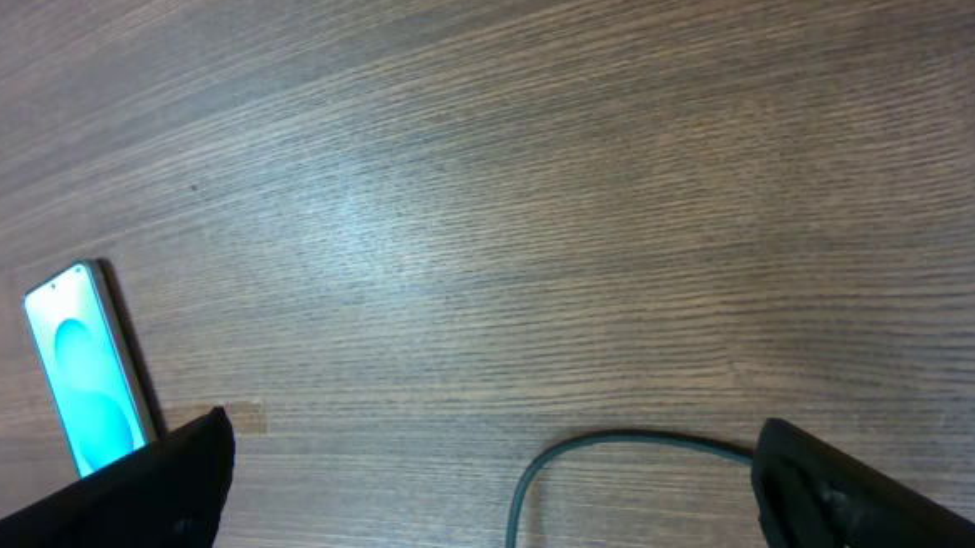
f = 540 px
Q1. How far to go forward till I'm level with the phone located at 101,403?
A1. ~16.1 centimeters

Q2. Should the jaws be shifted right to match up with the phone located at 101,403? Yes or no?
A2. no

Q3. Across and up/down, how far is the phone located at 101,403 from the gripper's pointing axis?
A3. 21.9 centimeters to the left; 13.2 centimeters down

